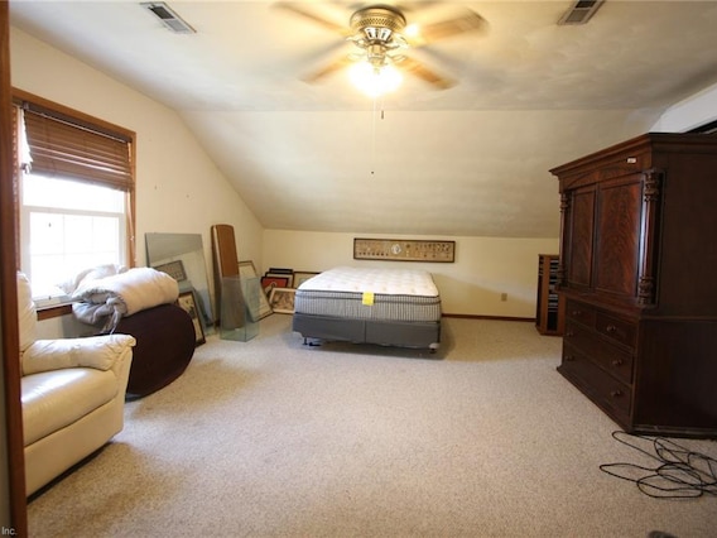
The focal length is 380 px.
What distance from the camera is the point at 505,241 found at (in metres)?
5.27

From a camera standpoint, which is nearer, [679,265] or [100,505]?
[100,505]

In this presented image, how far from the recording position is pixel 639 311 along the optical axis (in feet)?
7.30

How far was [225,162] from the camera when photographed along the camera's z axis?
466 centimetres

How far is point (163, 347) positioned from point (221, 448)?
111 centimetres

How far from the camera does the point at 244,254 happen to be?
5457mm

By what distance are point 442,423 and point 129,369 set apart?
1.96 metres

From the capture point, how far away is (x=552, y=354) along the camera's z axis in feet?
12.5

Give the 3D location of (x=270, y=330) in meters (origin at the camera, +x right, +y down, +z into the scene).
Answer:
(-1.04, 0.73, 4.57)

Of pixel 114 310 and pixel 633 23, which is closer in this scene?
pixel 633 23

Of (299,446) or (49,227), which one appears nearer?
(299,446)

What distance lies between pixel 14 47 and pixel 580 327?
14.3ft

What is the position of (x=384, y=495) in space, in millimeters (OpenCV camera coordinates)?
(123, 1047, 1736)

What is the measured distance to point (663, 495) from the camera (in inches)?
68.0

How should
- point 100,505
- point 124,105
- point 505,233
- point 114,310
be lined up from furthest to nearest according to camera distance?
point 505,233 → point 124,105 → point 114,310 → point 100,505

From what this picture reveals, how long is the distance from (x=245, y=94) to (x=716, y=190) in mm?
3491

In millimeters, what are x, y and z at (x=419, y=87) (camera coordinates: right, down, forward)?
(490, -1432, 2954)

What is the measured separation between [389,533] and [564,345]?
2.47 meters

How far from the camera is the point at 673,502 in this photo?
5.52 ft

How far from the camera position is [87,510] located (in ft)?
5.44

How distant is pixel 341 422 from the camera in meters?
2.41

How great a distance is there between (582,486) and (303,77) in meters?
3.13

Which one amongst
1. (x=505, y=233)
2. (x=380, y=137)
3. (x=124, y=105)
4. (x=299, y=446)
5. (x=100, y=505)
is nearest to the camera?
(x=100, y=505)
